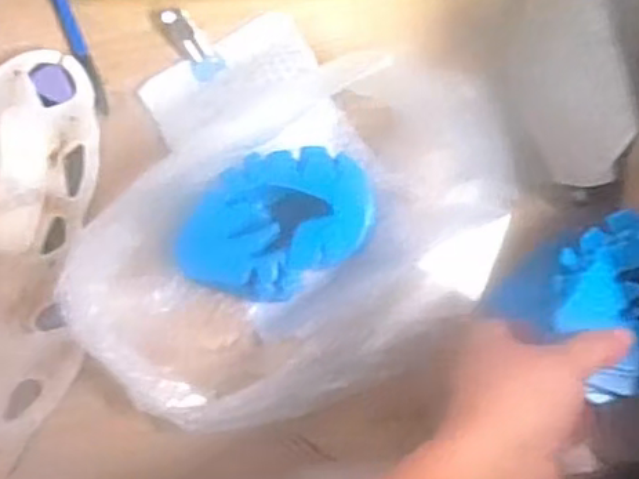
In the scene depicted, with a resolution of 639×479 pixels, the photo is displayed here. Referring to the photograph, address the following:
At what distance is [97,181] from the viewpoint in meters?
0.583

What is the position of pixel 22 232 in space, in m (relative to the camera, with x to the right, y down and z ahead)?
(-0.206, -0.005, 0.581)

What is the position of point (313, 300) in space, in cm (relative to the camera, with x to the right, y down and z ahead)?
(-0.4, 4.1, 57.5)

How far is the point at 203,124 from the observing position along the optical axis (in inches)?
22.40

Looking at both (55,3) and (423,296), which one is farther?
(55,3)

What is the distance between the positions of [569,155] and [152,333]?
11.33 inches

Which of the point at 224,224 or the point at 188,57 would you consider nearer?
the point at 224,224

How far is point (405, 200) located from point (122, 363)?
21.4 cm

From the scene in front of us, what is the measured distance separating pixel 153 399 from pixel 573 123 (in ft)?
1.003

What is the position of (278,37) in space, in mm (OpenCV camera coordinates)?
(-29, -140, 587)

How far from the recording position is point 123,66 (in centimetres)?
60.7

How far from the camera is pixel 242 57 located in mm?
590

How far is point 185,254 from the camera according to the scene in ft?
1.714

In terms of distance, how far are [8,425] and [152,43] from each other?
288 millimetres

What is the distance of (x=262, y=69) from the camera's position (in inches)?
22.87

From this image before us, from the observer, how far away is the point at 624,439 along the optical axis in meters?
0.554

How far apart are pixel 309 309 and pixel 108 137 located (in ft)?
0.635

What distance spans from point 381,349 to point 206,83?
0.725 ft

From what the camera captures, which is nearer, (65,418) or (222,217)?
(222,217)

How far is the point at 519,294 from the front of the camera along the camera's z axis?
21.71 inches

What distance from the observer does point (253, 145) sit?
53.1cm
